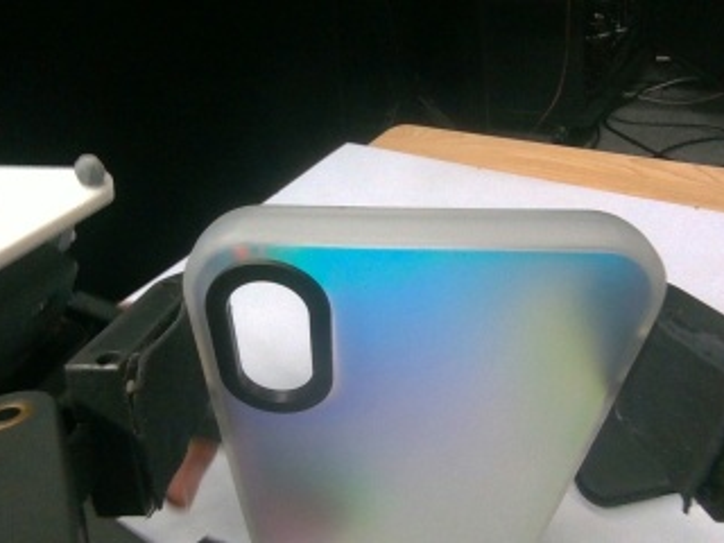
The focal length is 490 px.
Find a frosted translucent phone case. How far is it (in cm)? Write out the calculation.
Position in the image: (483, 308)
Edges: (207, 374), (623, 374)
Size in pixels = 623 - 207 = 416 px
Actual size ≈ 6.5 cm
Depth = focal length * actual size / size in pixels = 490 * 6.5 / 416 = 7.7 cm
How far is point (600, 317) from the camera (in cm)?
7.1
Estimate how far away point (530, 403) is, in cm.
8.0
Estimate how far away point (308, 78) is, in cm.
139.2
